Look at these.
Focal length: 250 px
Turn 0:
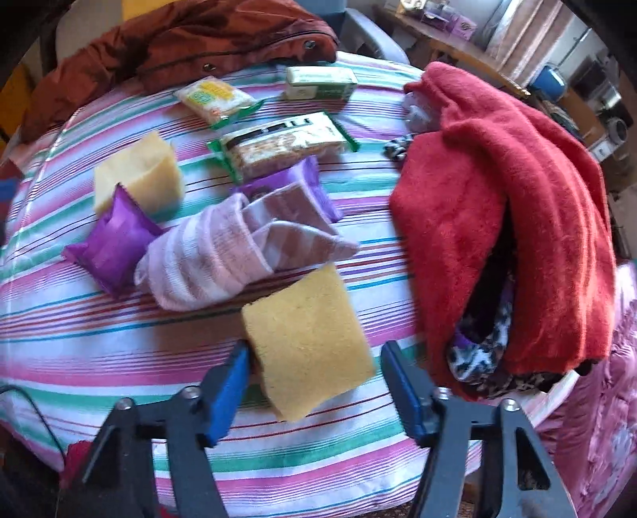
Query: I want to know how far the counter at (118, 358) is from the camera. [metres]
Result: 0.122
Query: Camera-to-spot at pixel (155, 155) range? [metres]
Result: 0.126
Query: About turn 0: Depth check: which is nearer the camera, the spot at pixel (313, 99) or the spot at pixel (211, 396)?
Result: spot at pixel (211, 396)
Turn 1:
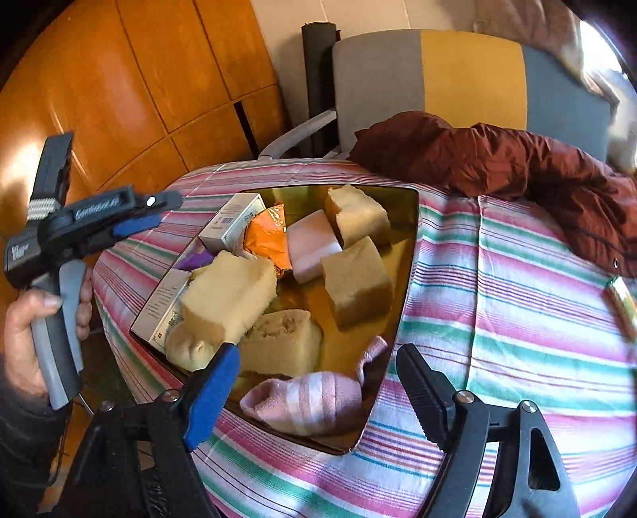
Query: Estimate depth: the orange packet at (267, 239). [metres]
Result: 0.248
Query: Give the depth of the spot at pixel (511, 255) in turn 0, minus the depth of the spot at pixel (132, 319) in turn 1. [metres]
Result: -0.198
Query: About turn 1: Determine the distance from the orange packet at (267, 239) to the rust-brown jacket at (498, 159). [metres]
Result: 0.325
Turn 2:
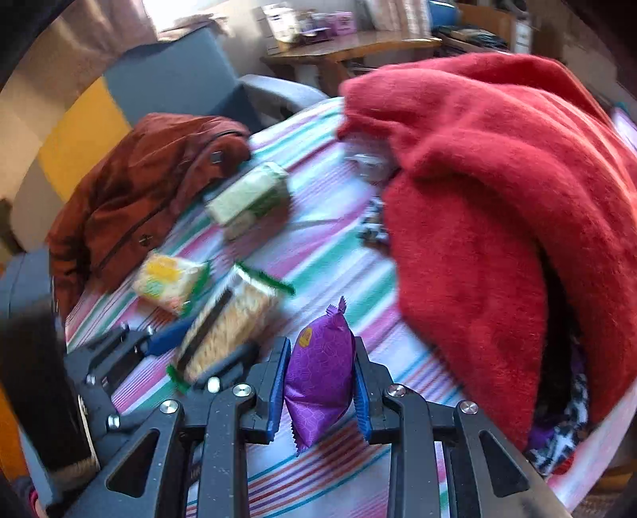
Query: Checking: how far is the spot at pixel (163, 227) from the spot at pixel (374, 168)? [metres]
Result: 0.231
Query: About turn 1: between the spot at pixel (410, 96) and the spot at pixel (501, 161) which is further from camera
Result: spot at pixel (410, 96)
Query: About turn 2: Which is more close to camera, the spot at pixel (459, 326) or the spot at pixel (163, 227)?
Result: spot at pixel (459, 326)
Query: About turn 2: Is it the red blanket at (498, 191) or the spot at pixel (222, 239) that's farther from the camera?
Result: spot at pixel (222, 239)
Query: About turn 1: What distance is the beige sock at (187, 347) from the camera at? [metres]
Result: 0.200
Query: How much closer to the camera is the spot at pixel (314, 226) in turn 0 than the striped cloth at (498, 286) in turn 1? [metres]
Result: 0.081
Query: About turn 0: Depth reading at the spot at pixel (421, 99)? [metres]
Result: 0.200
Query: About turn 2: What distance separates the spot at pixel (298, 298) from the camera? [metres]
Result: 0.173
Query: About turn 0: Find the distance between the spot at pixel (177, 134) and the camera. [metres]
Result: 0.180
